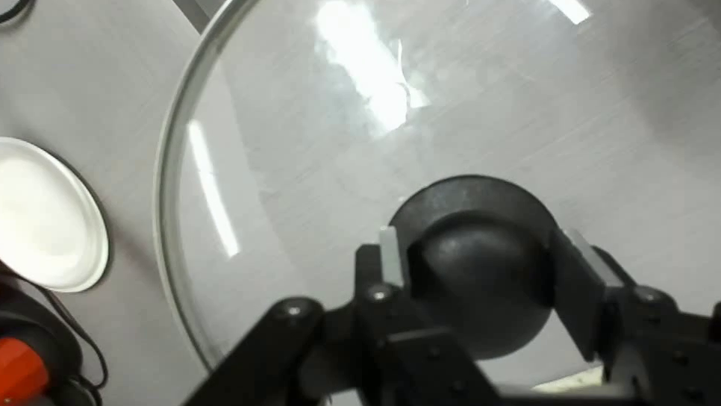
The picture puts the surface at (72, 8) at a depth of 63.1 centimetres.
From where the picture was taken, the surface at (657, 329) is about 10.8 centimetres away.
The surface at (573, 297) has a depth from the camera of 14.8 centimetres.
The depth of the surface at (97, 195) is 74.2 centimetres.
